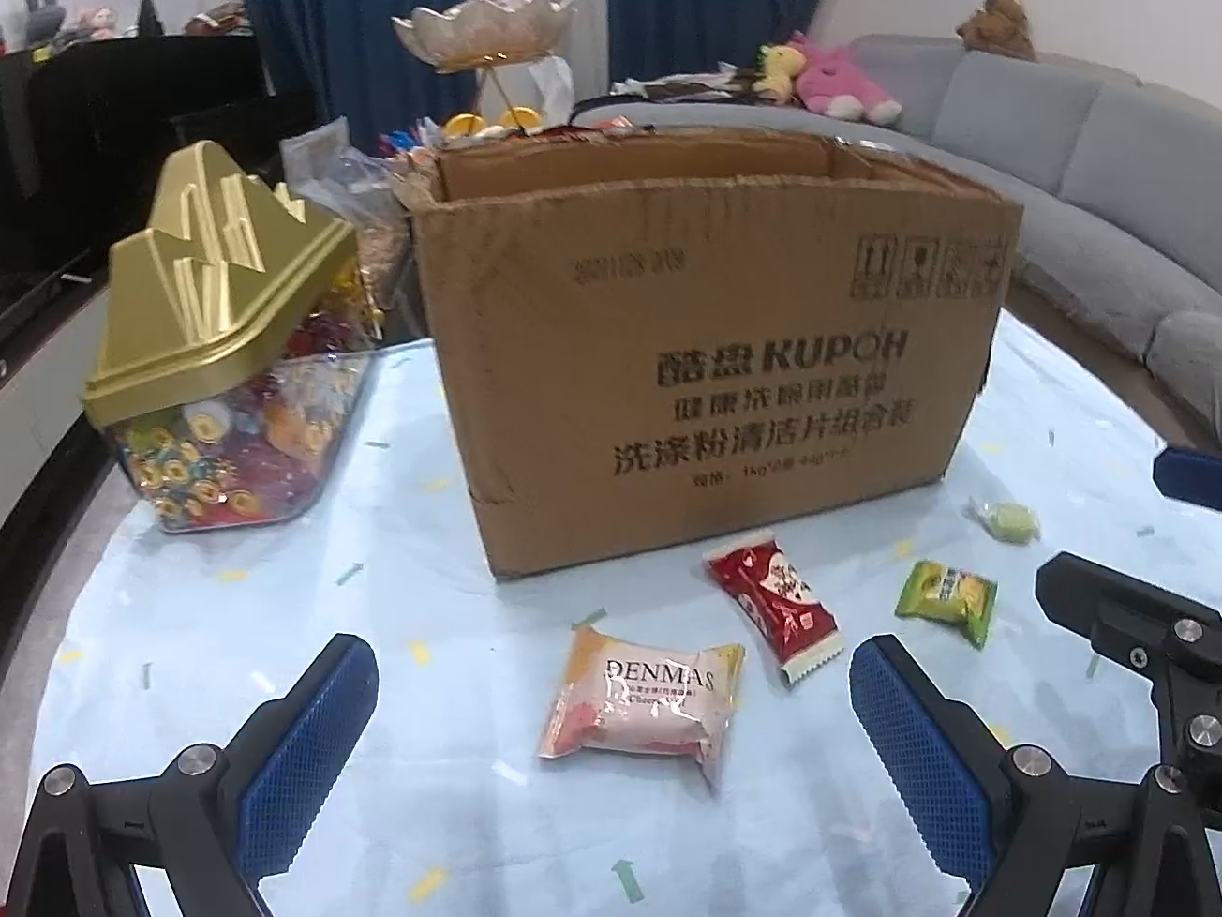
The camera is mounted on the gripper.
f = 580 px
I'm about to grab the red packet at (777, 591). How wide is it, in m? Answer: About 0.024 m.
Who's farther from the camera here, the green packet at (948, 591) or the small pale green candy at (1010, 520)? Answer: The small pale green candy.
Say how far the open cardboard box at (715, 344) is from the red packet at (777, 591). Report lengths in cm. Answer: About 9.1 cm.
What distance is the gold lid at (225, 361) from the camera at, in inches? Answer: About 8.0 in.
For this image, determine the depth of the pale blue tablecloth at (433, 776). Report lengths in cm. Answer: About 16.9 cm.
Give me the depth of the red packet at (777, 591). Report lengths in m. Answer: About 0.203 m.
